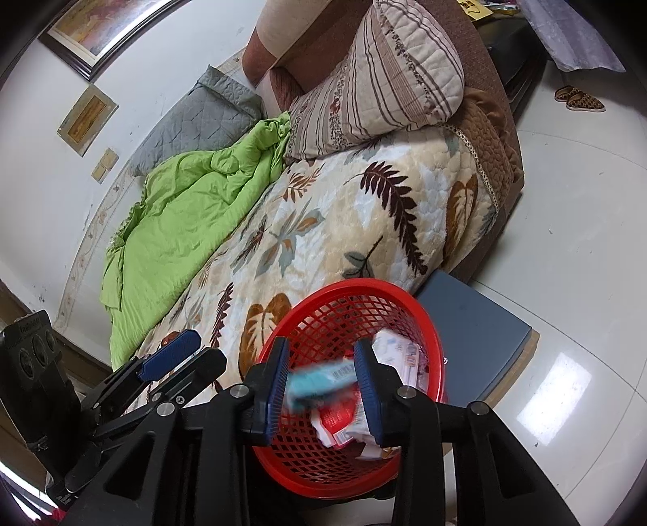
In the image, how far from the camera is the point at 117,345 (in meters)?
0.797

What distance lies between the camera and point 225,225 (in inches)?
30.08

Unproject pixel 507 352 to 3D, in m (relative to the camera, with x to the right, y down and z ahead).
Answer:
(0.249, 0.096, 0.249)

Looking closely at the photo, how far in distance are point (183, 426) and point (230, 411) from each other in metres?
0.020

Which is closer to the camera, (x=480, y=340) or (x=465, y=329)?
(x=480, y=340)

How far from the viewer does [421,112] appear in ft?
0.932

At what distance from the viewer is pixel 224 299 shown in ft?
1.557

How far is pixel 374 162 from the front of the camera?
37.3 cm

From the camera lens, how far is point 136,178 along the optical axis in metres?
0.912

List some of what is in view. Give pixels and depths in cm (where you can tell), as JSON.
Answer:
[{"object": "teal snack packet", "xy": [320, 382]}, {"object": "grey-blue slab", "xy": [473, 336], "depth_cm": 29.5}, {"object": "red mesh basket", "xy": [324, 308]}]

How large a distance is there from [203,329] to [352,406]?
0.344 m

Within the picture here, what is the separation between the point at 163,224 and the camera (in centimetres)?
85.9

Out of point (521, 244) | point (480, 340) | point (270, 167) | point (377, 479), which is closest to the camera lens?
point (377, 479)

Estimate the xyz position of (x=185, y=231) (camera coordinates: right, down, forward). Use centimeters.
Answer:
(-51.0, -18.2, 83.3)

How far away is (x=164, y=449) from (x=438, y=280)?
41.4 cm

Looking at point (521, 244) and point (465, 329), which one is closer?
point (465, 329)

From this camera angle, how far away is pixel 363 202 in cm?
34.1

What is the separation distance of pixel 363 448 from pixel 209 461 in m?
0.262
